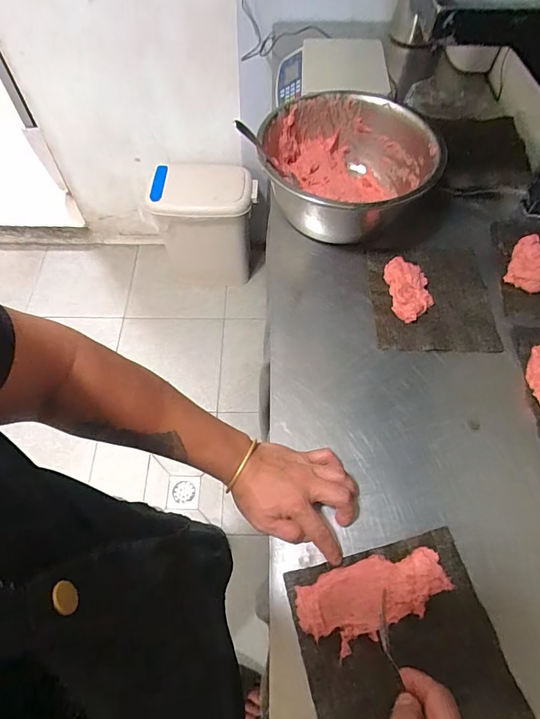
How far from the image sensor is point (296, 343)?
60.0cm

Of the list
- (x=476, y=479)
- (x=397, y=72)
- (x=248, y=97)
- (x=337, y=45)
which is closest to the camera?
(x=476, y=479)

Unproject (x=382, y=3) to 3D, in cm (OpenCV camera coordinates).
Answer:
(30.3, -96.0, 109.3)

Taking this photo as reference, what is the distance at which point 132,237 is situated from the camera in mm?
1727

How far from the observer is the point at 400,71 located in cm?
98.5

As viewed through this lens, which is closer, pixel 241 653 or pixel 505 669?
pixel 505 669

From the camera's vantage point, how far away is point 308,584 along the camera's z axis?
445 mm

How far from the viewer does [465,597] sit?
451 mm

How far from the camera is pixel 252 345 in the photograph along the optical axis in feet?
4.870

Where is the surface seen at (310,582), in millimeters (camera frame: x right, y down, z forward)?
(44, 246, 447)

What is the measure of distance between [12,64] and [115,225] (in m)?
0.583

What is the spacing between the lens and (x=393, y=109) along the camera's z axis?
2.257 ft

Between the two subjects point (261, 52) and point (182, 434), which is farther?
point (261, 52)

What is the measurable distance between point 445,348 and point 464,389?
6.8cm

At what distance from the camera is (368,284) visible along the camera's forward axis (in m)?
0.647

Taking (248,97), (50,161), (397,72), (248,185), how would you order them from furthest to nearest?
(50,161), (248,185), (248,97), (397,72)

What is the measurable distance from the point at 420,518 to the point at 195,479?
0.929m

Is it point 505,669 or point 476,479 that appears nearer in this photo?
point 505,669

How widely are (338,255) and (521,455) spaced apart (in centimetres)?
40.1

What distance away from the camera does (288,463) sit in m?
0.476

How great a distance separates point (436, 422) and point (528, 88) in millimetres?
741

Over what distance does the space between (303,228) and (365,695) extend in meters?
0.618

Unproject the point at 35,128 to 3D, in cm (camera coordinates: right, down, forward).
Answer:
(-85.0, -84.1, 147.0)
